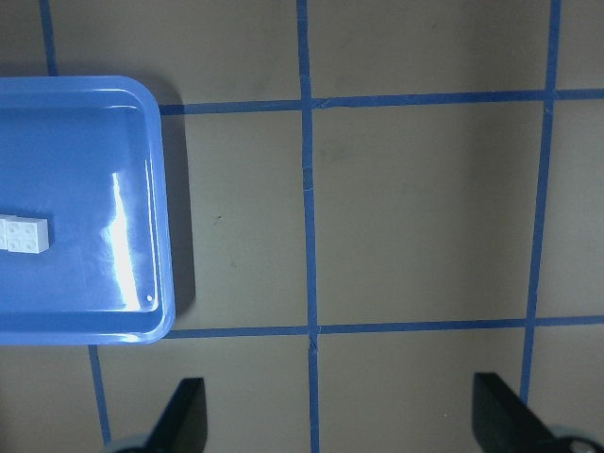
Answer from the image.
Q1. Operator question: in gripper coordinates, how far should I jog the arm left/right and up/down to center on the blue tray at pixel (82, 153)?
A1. 0.235 m left, 0.100 m up

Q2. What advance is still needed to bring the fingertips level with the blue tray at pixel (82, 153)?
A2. approximately 0.292 m

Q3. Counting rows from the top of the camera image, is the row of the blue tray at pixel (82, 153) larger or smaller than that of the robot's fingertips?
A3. smaller

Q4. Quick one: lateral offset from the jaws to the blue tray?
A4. 0.235 m left

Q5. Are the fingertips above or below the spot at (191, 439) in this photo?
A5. above

